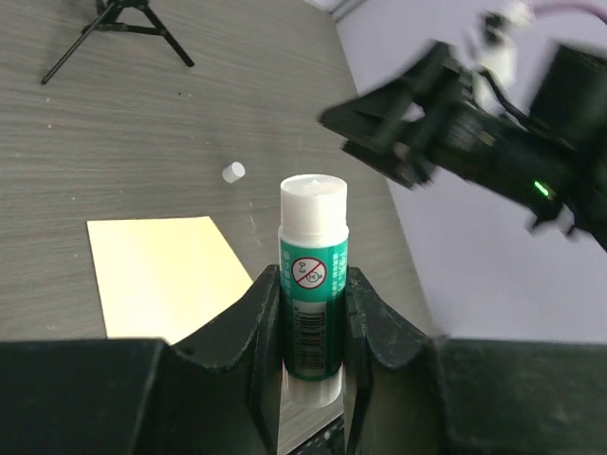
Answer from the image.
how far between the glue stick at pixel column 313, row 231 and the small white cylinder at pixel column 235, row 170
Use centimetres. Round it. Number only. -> 41
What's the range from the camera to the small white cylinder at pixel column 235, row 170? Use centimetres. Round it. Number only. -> 50
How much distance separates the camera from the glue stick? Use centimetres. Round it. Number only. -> 11
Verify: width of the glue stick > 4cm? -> No
